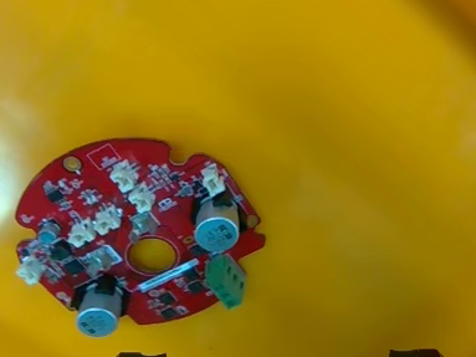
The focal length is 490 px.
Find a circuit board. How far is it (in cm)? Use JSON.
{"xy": [90, 213], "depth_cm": 18.2}
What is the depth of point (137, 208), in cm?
17.6
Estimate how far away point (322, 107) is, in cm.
18.6
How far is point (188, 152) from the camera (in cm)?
19.0
